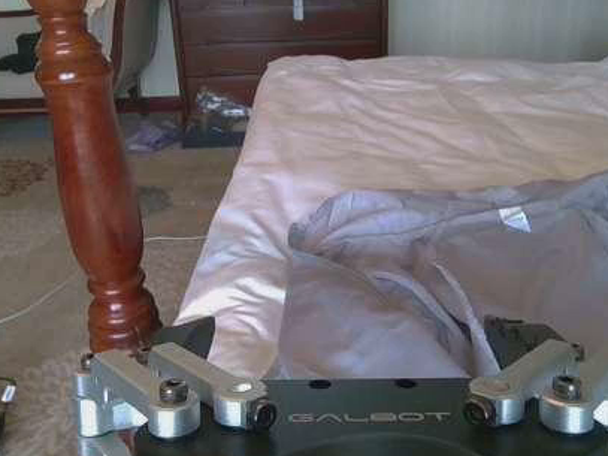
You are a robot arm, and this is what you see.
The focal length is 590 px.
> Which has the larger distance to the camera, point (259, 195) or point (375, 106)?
Point (375, 106)
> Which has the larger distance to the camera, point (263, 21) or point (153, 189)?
Point (263, 21)
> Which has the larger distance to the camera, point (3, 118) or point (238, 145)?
Point (3, 118)
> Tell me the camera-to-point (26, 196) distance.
Around 2.54 metres
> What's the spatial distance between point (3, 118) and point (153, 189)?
Around 1.70 metres
